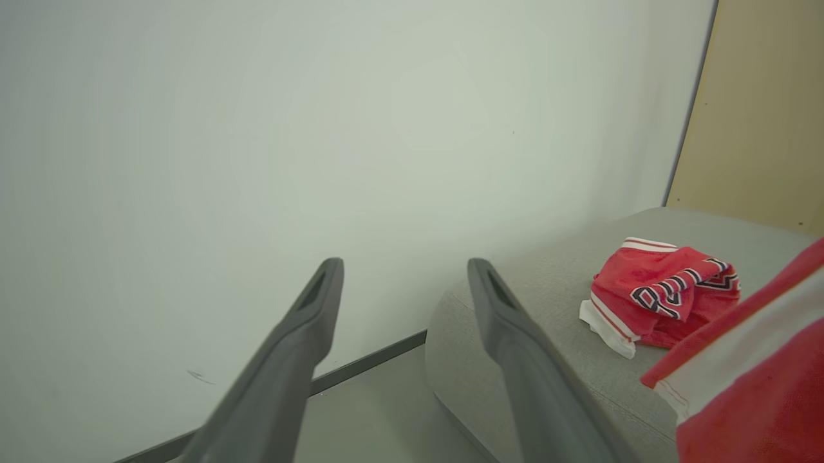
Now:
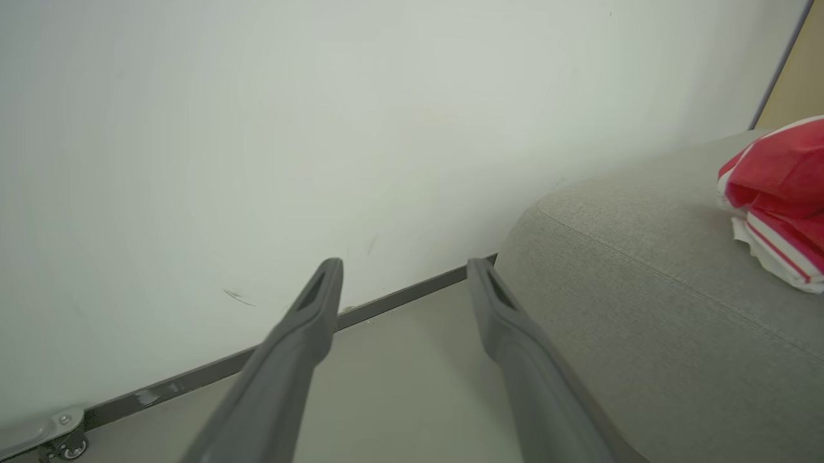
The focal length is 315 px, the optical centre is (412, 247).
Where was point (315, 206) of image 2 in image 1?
[272, 294]
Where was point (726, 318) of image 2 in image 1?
hidden
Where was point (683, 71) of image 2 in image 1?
[584, 167]
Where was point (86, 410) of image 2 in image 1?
out of view
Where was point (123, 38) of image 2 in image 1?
[123, 176]
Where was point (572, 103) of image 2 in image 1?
[491, 199]
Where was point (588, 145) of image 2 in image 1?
[511, 229]
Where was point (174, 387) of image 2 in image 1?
out of view
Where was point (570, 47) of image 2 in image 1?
[482, 160]
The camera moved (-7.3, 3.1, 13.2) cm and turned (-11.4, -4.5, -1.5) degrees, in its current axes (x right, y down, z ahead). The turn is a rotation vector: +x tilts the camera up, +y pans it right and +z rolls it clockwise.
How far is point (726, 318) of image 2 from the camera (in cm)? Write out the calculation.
Same point in image 1: hidden, so can't triangulate
Estimated depth: about 29.9 cm
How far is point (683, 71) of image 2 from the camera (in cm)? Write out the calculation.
Same point in image 1: (584, 167)
Lens distortion: too large to triangulate
Estimated depth: about 90.4 cm
